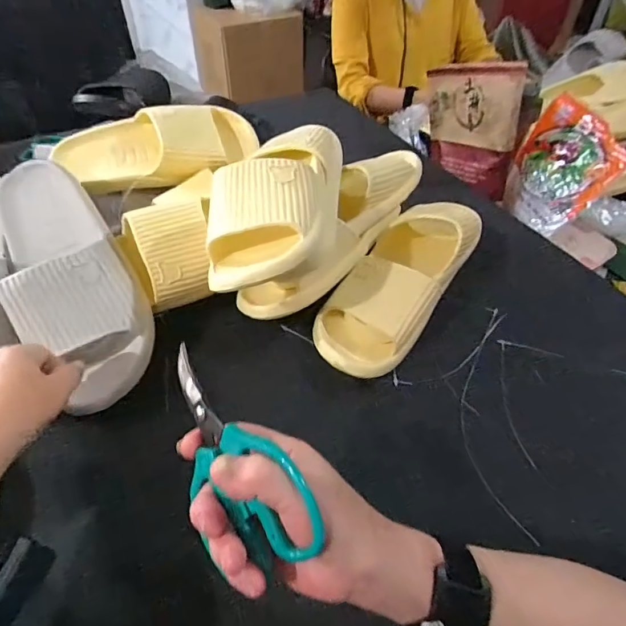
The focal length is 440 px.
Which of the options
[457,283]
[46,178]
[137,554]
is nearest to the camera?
[137,554]

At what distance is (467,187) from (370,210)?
1.132 feet

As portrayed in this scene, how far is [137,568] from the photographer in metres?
0.357

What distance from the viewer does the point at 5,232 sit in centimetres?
47.6

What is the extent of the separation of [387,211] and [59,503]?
44.6 centimetres

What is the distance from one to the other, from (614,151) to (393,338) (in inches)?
17.32

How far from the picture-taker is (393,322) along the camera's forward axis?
451 mm

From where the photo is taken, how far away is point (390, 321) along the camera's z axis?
1.485 feet

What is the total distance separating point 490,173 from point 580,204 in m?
0.151

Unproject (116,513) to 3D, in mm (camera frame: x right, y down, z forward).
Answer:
(-166, 169, 375)

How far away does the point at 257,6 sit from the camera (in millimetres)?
2443

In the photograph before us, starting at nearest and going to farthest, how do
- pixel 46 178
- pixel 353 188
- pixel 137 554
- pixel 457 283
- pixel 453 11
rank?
pixel 137 554 → pixel 46 178 → pixel 353 188 → pixel 457 283 → pixel 453 11

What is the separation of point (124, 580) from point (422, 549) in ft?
0.783

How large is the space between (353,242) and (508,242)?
0.343 metres

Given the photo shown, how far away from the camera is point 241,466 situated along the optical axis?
0.244 m

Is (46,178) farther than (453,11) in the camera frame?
No

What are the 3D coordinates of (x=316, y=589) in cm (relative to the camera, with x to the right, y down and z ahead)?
(0.2, 16.1, 25.9)

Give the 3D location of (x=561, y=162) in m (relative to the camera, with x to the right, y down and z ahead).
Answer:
(0.370, -0.223, 0.661)

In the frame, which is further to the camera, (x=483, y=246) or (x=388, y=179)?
(x=483, y=246)

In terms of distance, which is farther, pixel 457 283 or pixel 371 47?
pixel 371 47

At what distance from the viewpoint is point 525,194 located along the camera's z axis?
0.723m

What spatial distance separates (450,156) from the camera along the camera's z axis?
0.809m

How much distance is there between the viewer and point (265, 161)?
410mm
